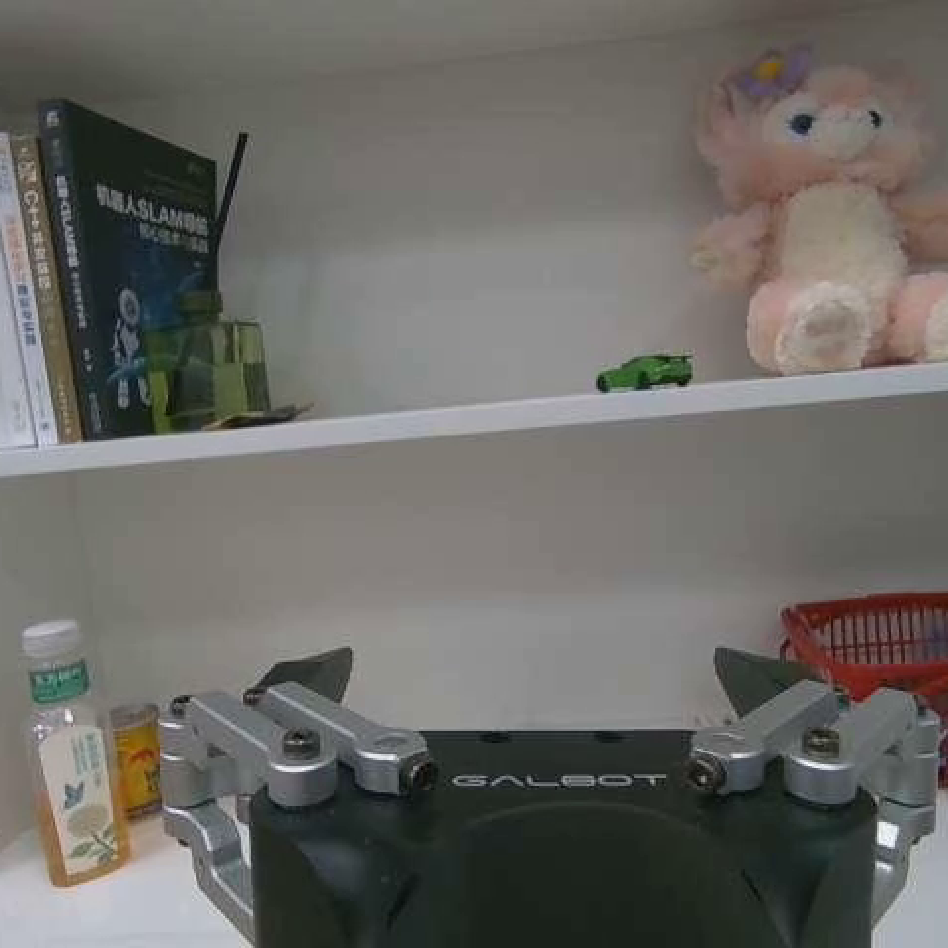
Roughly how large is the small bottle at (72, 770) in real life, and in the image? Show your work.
Real size ≈ 20.7 cm
Edge pixels: (47, 622), (91, 877)
Size in the image = √((91 - 47)² + (877 - 622)²) = 259 px
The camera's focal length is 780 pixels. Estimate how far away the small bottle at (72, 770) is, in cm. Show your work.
Distance from the camera = focal length × real size / size in the image = 780 × 20.7 / 259 = 62.3 cm
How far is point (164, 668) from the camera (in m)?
0.834
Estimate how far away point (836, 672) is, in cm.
61.0
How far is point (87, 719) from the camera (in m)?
0.615
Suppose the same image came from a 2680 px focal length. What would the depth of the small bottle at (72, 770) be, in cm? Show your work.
Distance from the camera = focal length × real size / size in the image = 2680 × 20.7 / 259 = 214.2 cm
